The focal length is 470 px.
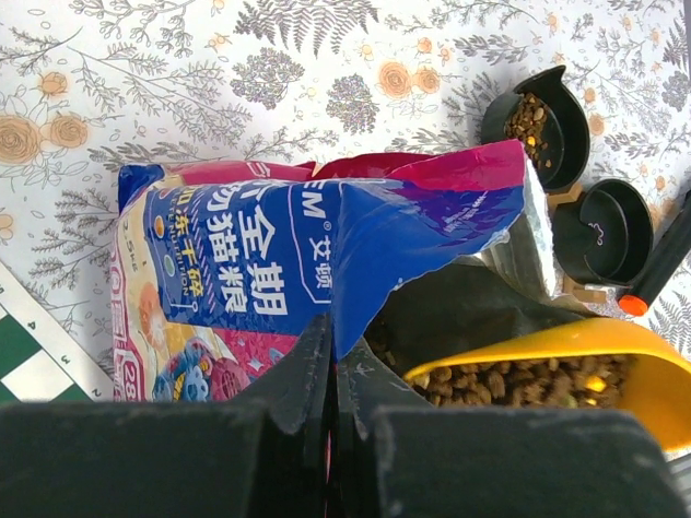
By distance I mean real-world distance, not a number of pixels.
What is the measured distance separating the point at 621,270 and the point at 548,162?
0.17 meters

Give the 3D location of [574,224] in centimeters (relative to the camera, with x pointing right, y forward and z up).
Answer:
(26.6, 54.7, 4.0)

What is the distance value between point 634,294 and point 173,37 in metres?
0.61

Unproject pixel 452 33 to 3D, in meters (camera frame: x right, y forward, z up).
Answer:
(0.121, 0.535, 0.256)

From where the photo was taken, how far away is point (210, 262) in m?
0.20

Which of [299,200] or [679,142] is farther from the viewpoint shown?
[679,142]

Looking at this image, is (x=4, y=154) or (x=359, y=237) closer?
(x=359, y=237)

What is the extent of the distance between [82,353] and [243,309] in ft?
0.87

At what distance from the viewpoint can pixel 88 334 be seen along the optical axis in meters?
0.38

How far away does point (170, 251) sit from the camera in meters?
0.23

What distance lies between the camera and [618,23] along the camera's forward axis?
0.64 metres

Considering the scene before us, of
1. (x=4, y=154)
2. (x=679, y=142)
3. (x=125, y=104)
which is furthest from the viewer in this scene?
(x=679, y=142)

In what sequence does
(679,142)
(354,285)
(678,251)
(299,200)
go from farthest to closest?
(679,142), (678,251), (299,200), (354,285)

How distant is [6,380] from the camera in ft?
1.18

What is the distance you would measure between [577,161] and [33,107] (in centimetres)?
54.6

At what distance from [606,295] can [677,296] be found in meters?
0.16

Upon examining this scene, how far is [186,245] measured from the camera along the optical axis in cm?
21.7

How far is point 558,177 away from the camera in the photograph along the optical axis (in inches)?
21.58

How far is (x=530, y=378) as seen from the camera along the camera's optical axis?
19.5 centimetres

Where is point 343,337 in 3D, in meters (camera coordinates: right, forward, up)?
(-0.001, 0.118, -0.020)

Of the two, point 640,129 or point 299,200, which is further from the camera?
point 640,129

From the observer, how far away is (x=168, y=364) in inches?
9.68

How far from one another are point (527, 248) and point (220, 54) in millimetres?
364
